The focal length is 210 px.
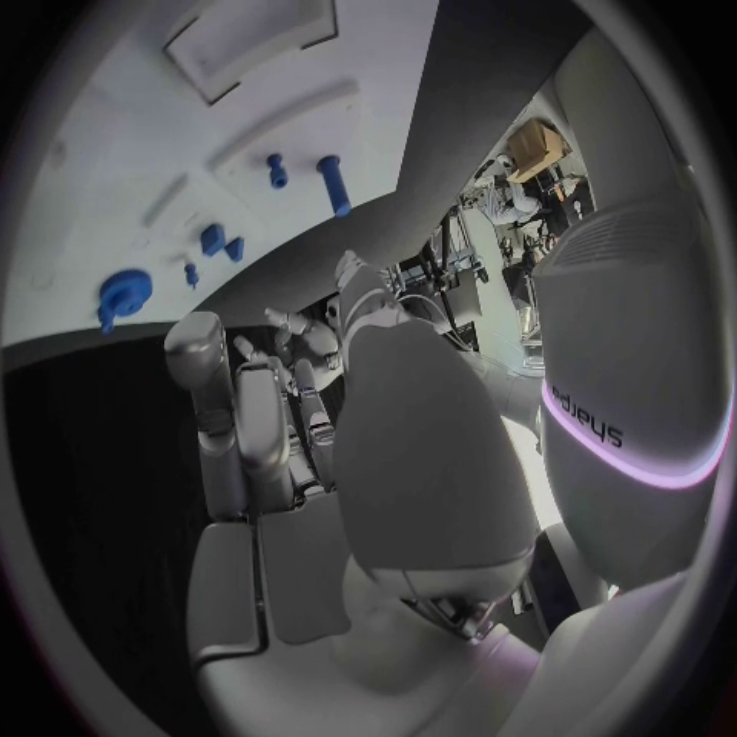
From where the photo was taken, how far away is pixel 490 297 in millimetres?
3105

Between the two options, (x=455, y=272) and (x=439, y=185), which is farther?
(x=455, y=272)

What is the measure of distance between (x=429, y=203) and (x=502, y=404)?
39.6cm

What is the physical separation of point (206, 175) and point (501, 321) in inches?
159.67

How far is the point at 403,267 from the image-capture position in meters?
1.399

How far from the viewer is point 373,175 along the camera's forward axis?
196 millimetres

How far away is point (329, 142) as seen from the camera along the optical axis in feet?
0.404

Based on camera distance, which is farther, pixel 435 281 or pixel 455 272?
pixel 455 272

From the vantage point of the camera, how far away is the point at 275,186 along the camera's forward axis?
120 millimetres

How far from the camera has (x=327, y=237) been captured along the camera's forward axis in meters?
0.307

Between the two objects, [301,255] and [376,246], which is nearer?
[301,255]

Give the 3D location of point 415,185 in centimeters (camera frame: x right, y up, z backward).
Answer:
(7.5, 21.5, -25.2)

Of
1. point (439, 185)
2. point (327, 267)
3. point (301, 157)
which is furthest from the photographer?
point (327, 267)

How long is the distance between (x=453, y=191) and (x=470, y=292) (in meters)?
1.472

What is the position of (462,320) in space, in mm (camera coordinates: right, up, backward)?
(807, 314, -1556)

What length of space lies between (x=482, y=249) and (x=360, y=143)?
3.674 meters

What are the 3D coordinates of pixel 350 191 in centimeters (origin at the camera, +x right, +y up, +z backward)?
(-1.6, 16.6, -20.8)

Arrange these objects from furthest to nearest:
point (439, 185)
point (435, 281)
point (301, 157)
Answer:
1. point (435, 281)
2. point (439, 185)
3. point (301, 157)

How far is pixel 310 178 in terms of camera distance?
156 mm

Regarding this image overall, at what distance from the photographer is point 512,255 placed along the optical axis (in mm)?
2497

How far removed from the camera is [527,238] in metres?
2.043

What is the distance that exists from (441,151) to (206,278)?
1.073 feet

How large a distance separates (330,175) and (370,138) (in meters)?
0.049
